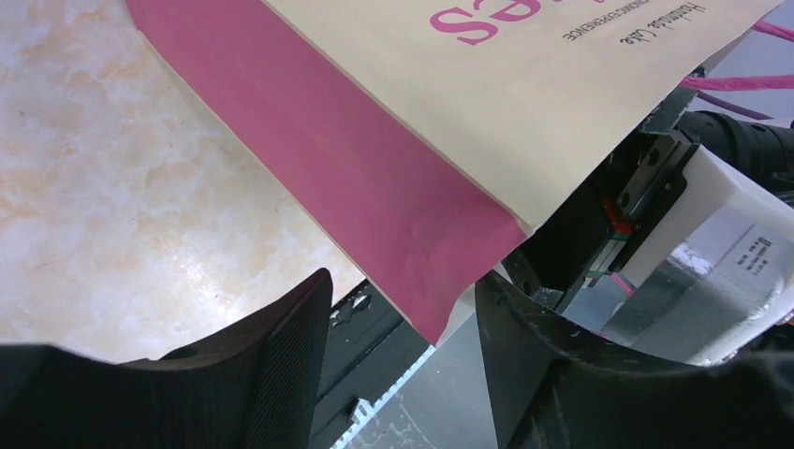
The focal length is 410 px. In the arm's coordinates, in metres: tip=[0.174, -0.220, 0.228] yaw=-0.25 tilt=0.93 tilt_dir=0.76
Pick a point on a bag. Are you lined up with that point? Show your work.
Bag: pixel (433, 136)
Spot straight below the gripper: (245, 221)
Gap right in the picture: about -0.012 m (measured parallel to the ground, though from here the point appears right of the landing spot)
Gap up in the picture: about 0.048 m
Picture right, in the arm's axes = (cos(yaw), sin(yaw)) = (cos(-0.25), sin(-0.25)) = (0.969, -0.247)
Picture up, in the arm's axes = (-sin(yaw), cos(yaw)) = (0.247, 0.969)
Move = gap right * picture right + gap up * picture up = -0.012 * (0.969, -0.247) + 0.048 * (0.247, 0.969) = (0.000, 0.049) m
Target = tip + move = (0.174, -0.220) + (0.000, 0.049) = (0.174, -0.171) m
Distance to move = sqrt(0.000^2 + 0.049^2) = 0.049 m
Lined up (within 0.02 m)? 0.049 >= 0.02, so no
